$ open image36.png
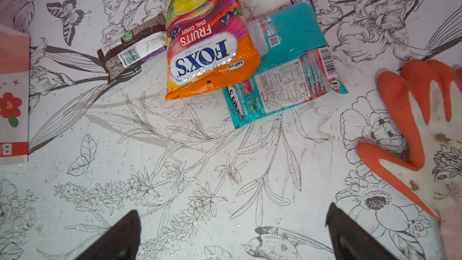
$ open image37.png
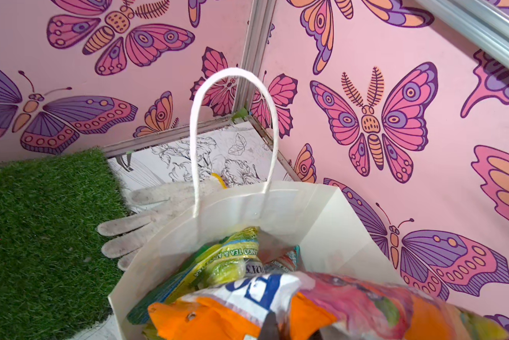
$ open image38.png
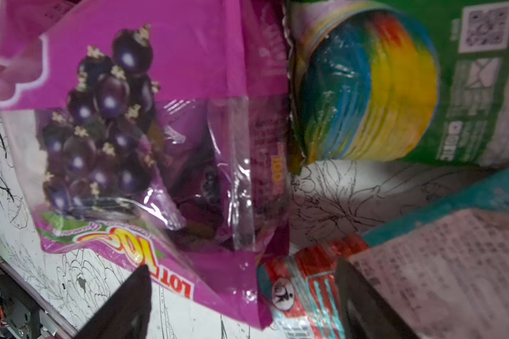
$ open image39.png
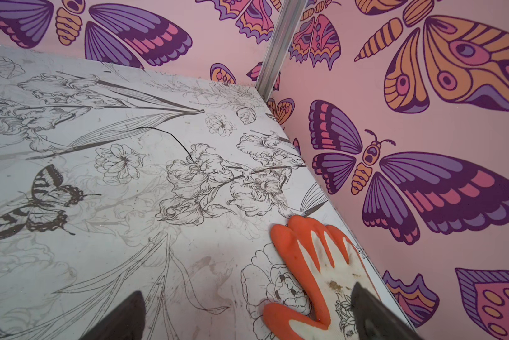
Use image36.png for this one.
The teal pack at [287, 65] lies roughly 18.8 cm from the fingertips.
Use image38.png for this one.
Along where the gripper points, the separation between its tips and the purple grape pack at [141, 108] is 2.3 cm.
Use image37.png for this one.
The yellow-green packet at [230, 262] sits 15.2 cm from the gripper's fingertips.
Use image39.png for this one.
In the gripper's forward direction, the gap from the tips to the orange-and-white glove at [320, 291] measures 8.2 cm.
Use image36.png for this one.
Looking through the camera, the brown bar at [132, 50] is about 28.4 cm away.
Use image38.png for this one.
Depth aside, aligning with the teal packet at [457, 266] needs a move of 7.2 cm right and 1.2 cm up.
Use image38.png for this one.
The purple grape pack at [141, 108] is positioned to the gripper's left.
